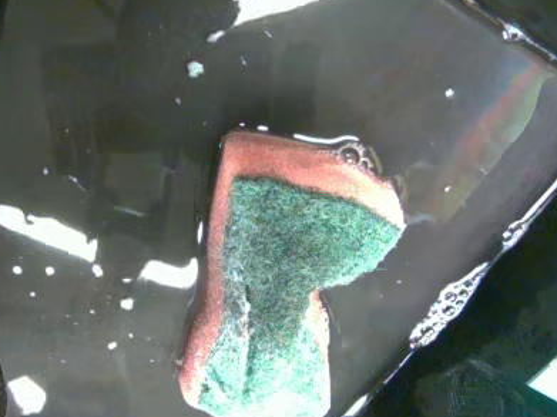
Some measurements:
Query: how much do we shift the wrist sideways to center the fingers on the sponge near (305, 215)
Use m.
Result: 0.020 metres right
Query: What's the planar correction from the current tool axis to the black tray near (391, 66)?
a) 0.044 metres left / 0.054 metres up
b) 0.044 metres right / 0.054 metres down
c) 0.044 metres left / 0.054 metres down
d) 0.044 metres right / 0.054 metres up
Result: d
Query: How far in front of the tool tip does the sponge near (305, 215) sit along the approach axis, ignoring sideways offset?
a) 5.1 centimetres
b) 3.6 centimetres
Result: b
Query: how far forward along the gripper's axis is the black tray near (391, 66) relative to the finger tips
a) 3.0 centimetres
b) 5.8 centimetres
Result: b
